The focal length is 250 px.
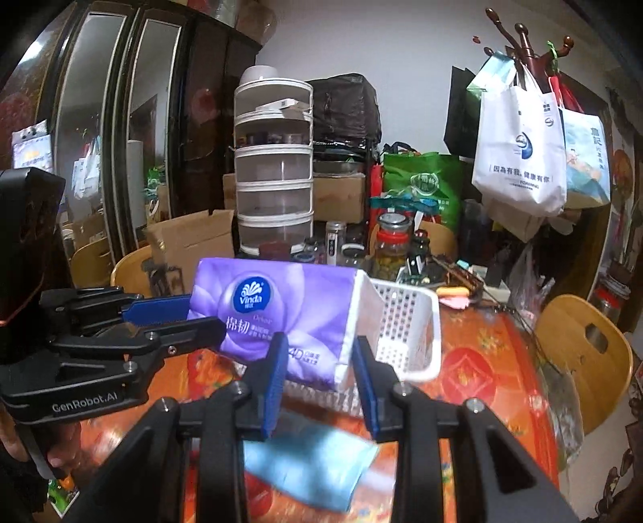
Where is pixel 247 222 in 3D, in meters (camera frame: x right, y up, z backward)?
(-0.206, 0.157, -0.685)

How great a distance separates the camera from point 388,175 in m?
1.08

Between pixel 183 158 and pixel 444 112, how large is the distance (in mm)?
1387

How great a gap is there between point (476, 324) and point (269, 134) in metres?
0.78

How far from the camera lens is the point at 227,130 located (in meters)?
1.11

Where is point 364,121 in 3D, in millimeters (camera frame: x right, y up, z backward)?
(202, 680, -918)

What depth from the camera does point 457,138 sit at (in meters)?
0.74

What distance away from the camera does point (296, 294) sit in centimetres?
12.1

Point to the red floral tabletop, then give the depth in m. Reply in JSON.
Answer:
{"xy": [482, 362], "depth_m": 0.377}

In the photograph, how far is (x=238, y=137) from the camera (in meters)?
0.65

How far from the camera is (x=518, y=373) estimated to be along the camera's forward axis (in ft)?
1.08

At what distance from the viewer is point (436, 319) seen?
30.9 cm

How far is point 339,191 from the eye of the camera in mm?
1011

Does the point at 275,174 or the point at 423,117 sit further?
the point at 423,117

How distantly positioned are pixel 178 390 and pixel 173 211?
0.87 meters

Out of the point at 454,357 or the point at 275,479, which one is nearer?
the point at 275,479

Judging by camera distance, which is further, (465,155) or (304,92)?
(465,155)

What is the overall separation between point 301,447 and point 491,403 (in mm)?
308
